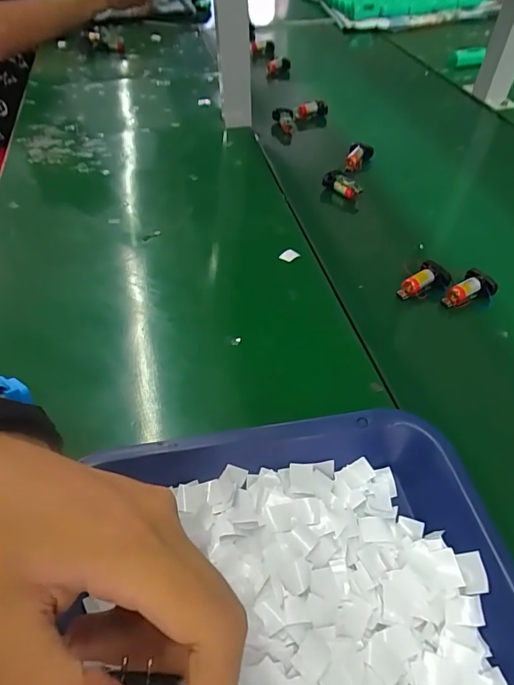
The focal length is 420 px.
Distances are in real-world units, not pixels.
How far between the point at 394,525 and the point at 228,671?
164mm

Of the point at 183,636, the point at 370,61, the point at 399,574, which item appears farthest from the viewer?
the point at 370,61

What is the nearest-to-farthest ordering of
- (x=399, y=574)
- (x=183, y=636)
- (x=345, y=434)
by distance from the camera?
(x=183, y=636)
(x=399, y=574)
(x=345, y=434)

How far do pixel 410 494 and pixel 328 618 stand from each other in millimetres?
95

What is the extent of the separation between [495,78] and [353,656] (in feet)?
2.652

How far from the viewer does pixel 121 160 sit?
22.83 inches

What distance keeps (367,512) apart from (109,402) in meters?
0.201

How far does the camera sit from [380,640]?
220mm

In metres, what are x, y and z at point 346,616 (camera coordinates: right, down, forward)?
(0.048, 0.148, 0.229)

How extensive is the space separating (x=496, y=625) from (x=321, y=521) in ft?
0.324

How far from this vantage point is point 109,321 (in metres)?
0.371

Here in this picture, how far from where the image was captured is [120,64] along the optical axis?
0.864m

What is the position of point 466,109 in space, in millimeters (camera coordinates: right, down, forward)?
(358, -399, 725)

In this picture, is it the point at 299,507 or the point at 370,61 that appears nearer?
the point at 299,507

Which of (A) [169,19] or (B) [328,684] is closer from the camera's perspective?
(B) [328,684]

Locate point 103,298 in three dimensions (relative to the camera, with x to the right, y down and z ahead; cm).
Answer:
(-14.2, -4.0, 39.2)

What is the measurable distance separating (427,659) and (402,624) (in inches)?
0.70

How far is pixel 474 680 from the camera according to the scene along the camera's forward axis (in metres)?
0.211

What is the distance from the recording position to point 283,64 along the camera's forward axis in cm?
78.6

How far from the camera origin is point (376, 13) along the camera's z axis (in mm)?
1055

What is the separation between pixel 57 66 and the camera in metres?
0.868

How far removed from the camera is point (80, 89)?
71.8 centimetres

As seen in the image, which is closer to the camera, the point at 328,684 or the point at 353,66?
the point at 328,684
